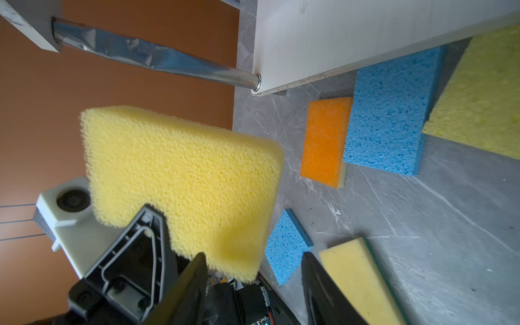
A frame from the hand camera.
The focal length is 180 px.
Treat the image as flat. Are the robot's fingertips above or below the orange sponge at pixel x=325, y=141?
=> In the image, the robot's fingertips are below the orange sponge at pixel x=325, y=141.
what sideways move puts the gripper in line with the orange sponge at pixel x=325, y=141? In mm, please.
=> Estimate: 106 millimetres right.
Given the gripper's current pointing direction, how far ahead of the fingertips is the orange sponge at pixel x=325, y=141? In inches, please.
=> Looks like 7.2 inches.
